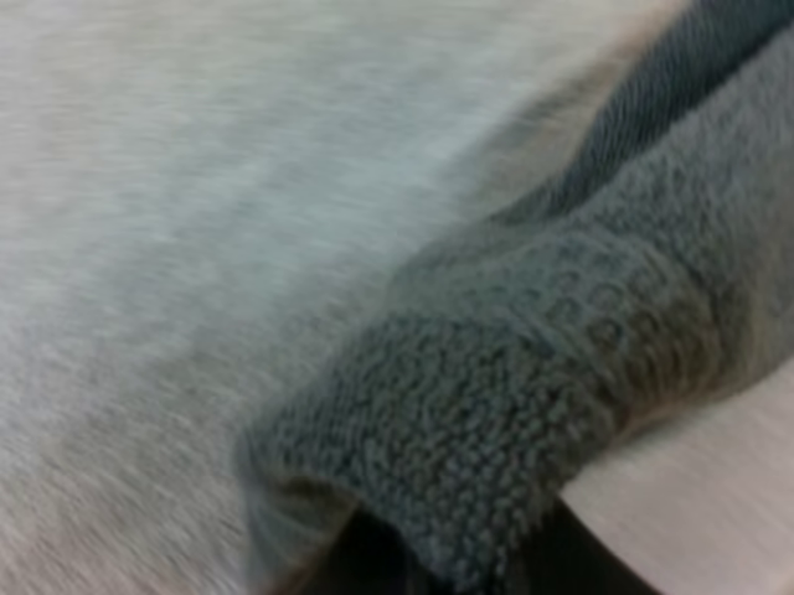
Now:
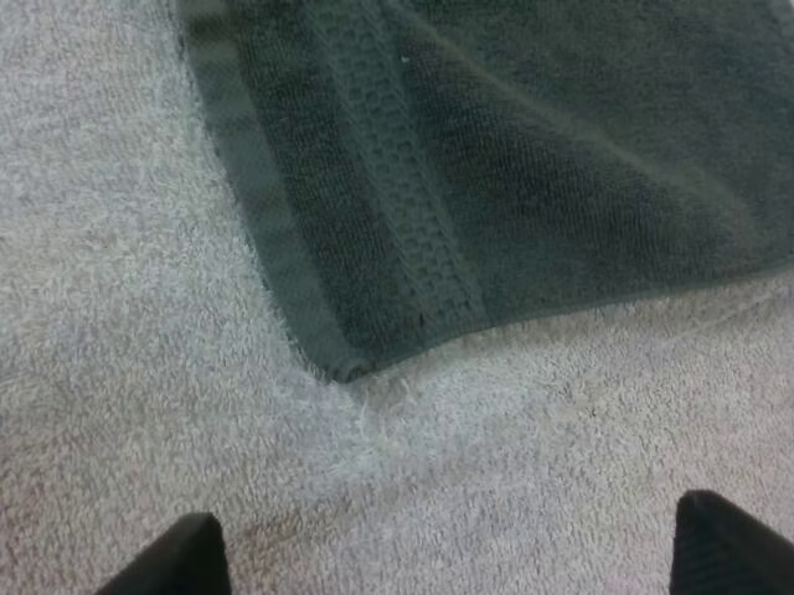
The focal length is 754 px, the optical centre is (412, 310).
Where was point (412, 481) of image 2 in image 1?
out of view
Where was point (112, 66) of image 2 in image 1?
out of view
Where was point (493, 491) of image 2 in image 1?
out of view
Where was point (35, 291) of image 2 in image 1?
out of view
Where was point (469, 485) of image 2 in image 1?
out of view
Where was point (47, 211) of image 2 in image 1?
out of view
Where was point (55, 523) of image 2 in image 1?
out of view
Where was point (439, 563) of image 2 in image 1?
out of view
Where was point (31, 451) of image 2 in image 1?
out of view
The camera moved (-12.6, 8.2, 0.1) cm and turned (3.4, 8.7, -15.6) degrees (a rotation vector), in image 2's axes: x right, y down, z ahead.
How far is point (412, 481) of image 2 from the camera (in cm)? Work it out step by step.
Match in image 1: out of view, so can't triangulate
Depth ≈ 26.6 cm
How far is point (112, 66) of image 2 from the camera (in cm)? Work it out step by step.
Match in image 1: out of view, so can't triangulate
Depth ≈ 25.7 cm
